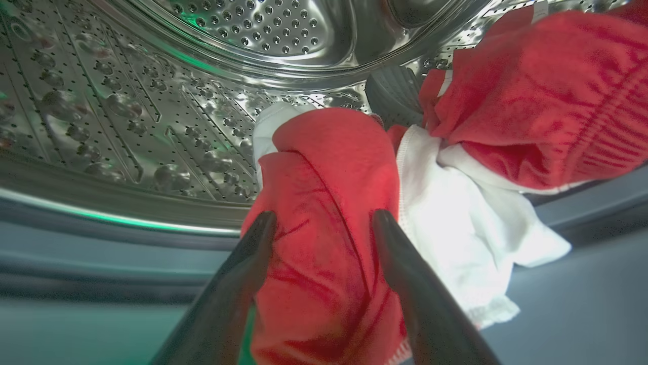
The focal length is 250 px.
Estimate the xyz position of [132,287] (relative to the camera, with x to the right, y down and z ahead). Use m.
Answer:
(-0.079, 0.045, 0.097)

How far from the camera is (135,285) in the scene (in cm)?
9.8

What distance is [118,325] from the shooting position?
0.087 m

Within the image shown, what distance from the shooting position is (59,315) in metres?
0.077

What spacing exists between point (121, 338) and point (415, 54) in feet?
1.201

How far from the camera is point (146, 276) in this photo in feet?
0.334

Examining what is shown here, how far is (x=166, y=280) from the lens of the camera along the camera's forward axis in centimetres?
10.5

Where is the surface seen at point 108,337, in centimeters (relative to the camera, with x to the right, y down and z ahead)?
(-7.8, 5.8, 8.3)

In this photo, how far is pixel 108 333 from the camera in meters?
0.084

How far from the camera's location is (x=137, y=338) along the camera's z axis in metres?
0.088

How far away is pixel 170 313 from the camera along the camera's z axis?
99mm

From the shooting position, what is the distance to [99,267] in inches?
3.66

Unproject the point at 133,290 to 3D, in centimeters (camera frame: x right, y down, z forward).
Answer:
(-7.8, 4.6, 9.6)
